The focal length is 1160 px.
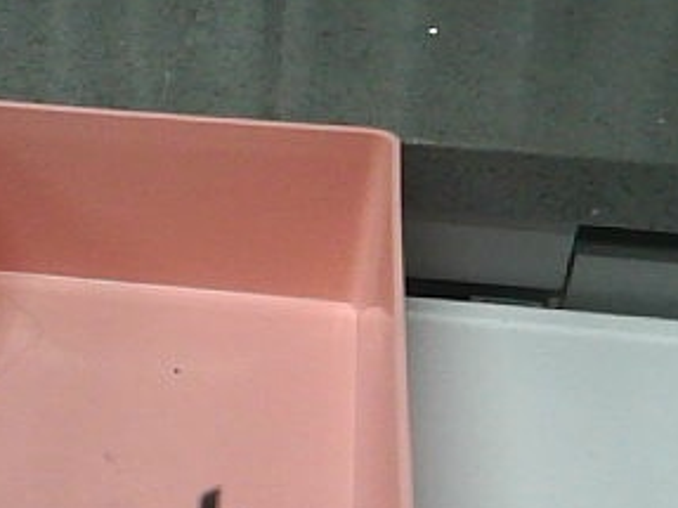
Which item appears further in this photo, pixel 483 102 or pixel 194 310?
pixel 483 102

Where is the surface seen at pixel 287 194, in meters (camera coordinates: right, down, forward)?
(-0.027, -0.030, 0.600)

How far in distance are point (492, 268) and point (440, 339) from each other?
60mm

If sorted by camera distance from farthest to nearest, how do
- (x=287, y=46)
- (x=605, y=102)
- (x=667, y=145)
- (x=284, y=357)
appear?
(x=287, y=46) → (x=605, y=102) → (x=667, y=145) → (x=284, y=357)

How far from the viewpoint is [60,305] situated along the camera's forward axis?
1.973 feet

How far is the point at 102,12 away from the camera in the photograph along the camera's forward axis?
73.8 cm

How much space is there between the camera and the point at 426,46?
72.6 cm

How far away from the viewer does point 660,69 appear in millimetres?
717

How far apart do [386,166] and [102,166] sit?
14.5 centimetres

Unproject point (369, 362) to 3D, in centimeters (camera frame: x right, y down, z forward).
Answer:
(1.3, 4.8, 52.1)

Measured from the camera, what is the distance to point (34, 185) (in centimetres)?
59.9

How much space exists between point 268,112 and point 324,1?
188 mm

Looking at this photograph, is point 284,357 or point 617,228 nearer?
point 284,357

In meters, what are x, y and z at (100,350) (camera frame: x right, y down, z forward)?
(-0.119, 0.048, 0.572)

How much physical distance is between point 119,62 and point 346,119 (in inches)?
5.64

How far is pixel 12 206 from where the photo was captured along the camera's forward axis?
60.6 centimetres

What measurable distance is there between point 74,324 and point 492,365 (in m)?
0.214

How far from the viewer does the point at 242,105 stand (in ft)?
2.071

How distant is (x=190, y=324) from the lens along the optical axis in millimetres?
599

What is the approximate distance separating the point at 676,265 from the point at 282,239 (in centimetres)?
20.8

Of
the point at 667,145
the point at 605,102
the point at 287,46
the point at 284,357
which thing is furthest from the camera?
the point at 287,46

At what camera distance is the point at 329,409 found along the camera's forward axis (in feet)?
1.807

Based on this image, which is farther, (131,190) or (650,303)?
(650,303)
